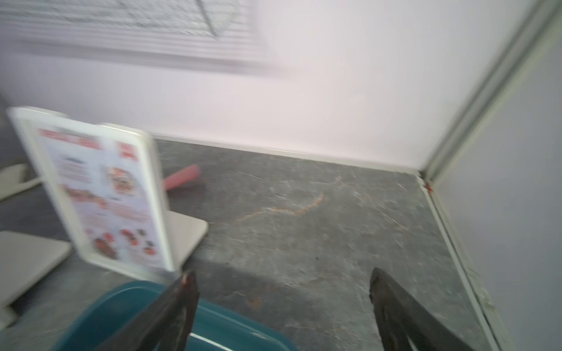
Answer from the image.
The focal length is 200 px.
**Question:** I need to center on the teal tray at (122, 316). Shift left or right? Answer in a sentence.
**Answer:** Relative to my fingers, the teal tray at (122, 316) is on my left.

**Question:** Looking at the gripper, is the pink cylinder at (182, 177) off to its left or its right? Answer in a sentence.
**Answer:** To bring the tool in line with the pink cylinder at (182, 177), nudge it left.

**Question:** I want to know how far the teal tray at (122, 316) is from the camera. Answer in a sentence.
**Answer:** The teal tray at (122, 316) appears at a camera distance of 22.5 centimetres.

**Question:** Up or down, going by the wrist camera, to point the end effector at the teal tray at (122, 316)? Answer in a sentence.
**Answer:** Going by the hand-eye camera, the hand must shift toward the teal tray at (122, 316) down.

**Question:** Along the gripper's forward direction, how far do the fingertips have left to the pink cylinder at (182, 177)? Answer in a sentence.
**Answer:** The approach depth from the fingertips to the pink cylinder at (182, 177) is about 28.7 centimetres.

